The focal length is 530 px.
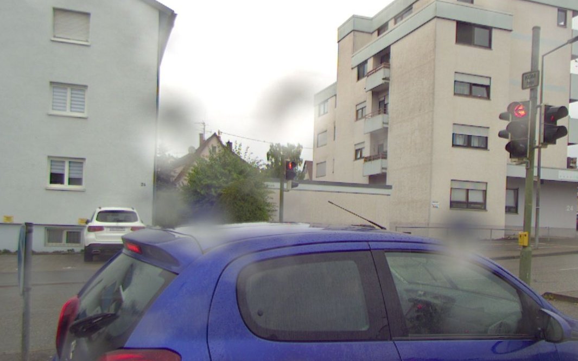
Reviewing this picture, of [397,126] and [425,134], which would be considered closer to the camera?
[425,134]

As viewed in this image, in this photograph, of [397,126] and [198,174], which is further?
[397,126]

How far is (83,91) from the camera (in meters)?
20.4

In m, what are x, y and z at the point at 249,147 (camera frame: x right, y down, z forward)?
(-1.42, -1.10, 19.40)

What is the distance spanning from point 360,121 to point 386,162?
4.96 m

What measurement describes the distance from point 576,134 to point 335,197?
74.7ft

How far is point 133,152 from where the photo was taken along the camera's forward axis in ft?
68.1

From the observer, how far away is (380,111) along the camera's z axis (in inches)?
1347

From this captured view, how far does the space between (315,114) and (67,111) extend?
3362cm

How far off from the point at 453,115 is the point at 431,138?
1908 millimetres

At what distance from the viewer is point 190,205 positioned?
18.1 m

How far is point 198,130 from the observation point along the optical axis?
69302 mm

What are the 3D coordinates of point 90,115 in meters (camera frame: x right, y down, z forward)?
(-7.39, -2.29, 20.36)

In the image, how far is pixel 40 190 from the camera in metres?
19.7

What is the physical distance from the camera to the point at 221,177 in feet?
59.5

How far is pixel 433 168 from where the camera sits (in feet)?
96.4

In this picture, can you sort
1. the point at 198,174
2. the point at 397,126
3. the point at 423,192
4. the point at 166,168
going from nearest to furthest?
the point at 198,174 → the point at 423,192 → the point at 397,126 → the point at 166,168

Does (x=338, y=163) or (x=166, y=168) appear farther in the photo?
(x=166, y=168)

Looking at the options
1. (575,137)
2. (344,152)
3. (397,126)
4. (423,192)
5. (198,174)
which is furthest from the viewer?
(344,152)

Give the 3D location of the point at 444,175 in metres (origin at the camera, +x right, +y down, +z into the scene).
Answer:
(8.61, -0.26, 29.47)

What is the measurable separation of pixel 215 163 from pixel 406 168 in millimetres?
16036

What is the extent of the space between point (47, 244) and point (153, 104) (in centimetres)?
642

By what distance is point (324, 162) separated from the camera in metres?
48.9
